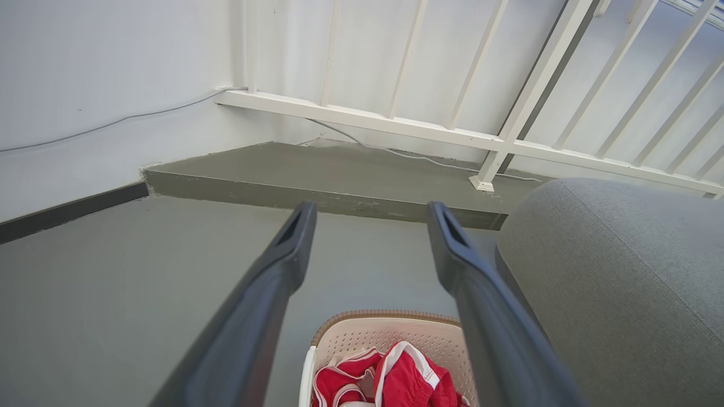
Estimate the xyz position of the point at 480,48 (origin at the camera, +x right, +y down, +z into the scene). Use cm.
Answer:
(31.9, -39.2, 72.8)

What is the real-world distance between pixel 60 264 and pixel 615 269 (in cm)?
100.2

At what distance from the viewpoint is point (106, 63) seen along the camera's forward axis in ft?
1.67

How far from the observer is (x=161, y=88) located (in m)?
0.61

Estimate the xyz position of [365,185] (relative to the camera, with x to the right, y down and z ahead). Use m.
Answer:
(0.015, -0.029, 0.840)

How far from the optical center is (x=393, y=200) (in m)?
0.81

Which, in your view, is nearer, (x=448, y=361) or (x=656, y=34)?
(x=448, y=361)

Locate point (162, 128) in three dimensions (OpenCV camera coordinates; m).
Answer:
(-0.479, -0.162, 0.657)

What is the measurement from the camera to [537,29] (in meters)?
0.88

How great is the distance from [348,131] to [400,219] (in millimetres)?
396

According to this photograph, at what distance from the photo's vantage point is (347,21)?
857mm

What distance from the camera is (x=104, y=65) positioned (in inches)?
20.11

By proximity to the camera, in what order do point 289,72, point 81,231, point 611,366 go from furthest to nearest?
1. point 289,72
2. point 81,231
3. point 611,366

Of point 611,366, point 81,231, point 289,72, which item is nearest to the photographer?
point 611,366

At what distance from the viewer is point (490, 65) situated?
0.94 m

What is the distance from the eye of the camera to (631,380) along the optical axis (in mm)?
363

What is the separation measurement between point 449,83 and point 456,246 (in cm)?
106.0

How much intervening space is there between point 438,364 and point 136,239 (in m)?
0.67

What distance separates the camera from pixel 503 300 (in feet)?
0.21

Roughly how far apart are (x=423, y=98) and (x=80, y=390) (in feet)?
3.67

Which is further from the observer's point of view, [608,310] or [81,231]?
[81,231]

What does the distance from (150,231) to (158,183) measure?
143 millimetres

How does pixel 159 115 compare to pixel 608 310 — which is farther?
pixel 159 115
